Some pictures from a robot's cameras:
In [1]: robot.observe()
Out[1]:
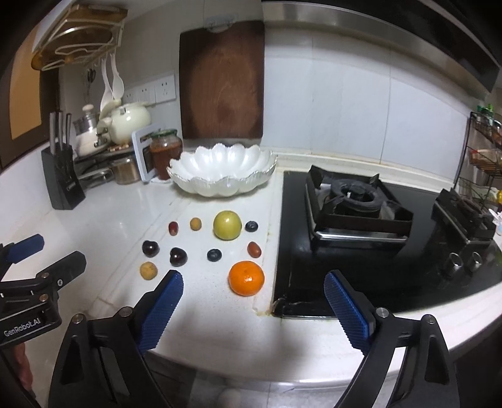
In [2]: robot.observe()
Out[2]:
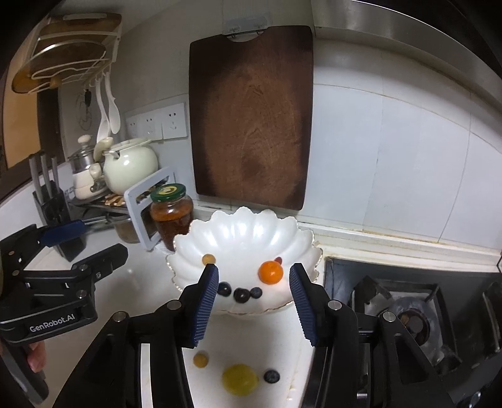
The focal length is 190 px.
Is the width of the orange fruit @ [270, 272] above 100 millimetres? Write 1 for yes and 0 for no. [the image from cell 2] 0
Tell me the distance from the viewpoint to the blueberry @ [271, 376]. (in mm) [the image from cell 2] It's about 192 millimetres away.
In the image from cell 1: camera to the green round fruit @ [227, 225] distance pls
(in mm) It's about 305 millimetres away.
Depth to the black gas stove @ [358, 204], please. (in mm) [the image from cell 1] It's roughly 321 millimetres from the lens.
